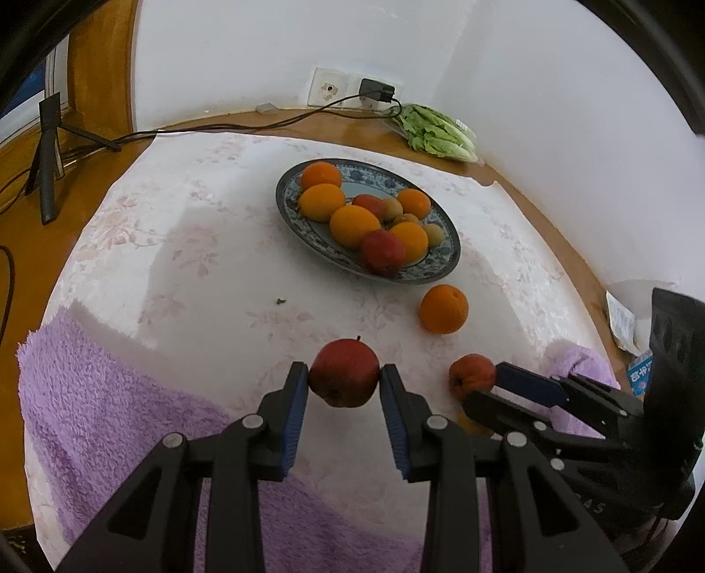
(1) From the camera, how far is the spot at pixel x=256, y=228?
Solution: I'd estimate 7.9 inches.
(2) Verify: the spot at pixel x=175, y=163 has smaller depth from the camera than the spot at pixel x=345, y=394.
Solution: No.
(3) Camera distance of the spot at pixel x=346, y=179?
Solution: Its depth is about 10.7 inches.
